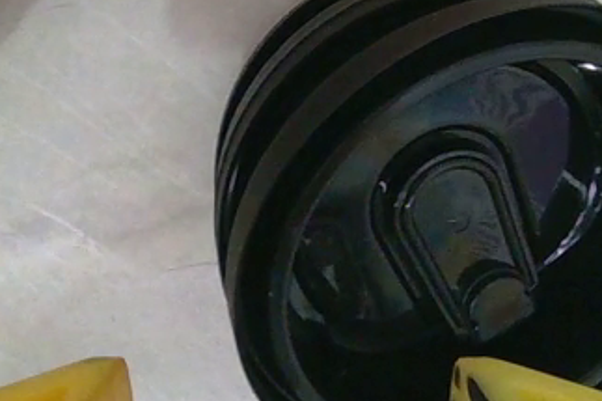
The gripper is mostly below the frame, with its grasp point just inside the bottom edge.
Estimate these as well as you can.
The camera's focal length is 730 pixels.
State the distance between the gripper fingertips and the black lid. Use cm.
5.7
